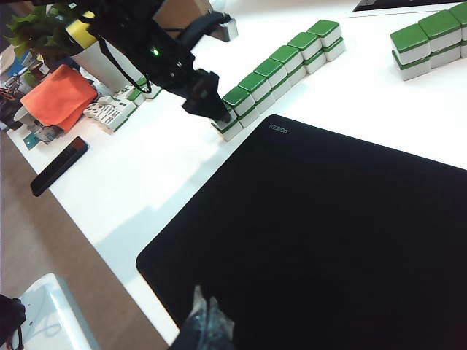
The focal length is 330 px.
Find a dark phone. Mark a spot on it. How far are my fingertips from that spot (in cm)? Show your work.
Where the fingertips would meet: at (206, 303), depth ≈ 9.6 cm
Dark phone: at (60, 165), depth ≈ 73.8 cm
Ahead = object depth - fingertip depth = 73.8 - 9.6 = 64.2 cm
Right of the fingertips ≈ -38.2 cm
Down from the fingertips ≈ -5.7 cm
Total distance = √(ahead² + right² + down²) = √(64.2² + (-38.2)² + (-5.7)²) = 74.9 cm
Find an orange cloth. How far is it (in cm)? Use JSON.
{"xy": [59, 95], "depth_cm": 84.7}
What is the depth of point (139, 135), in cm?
67.2
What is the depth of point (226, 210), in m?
0.415
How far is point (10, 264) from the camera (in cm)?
210.4
